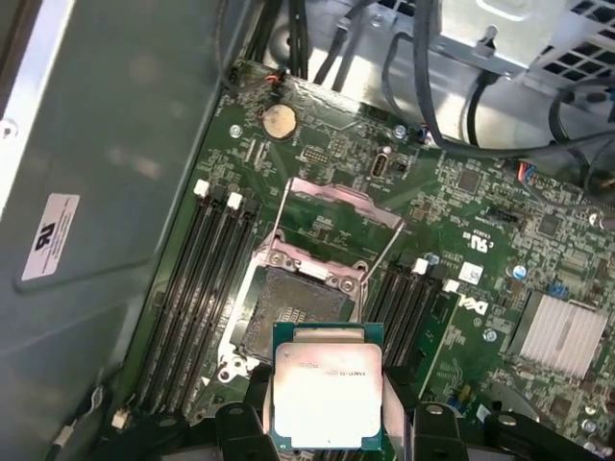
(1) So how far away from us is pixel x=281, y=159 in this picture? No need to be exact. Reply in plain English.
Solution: Looking through the camera, pixel x=281, y=159 is about 24 cm away.
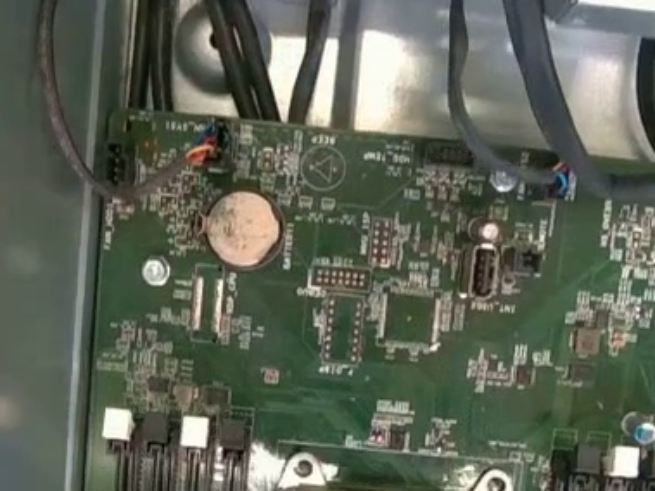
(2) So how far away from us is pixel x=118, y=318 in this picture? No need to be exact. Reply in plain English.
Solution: Looking through the camera, pixel x=118, y=318 is about 20 cm away.
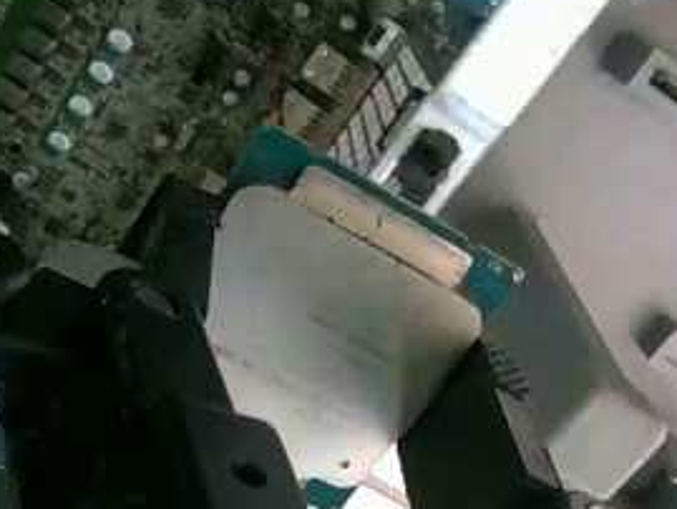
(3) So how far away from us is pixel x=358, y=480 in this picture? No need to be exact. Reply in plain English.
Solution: Looking through the camera, pixel x=358, y=480 is about 16 cm away.
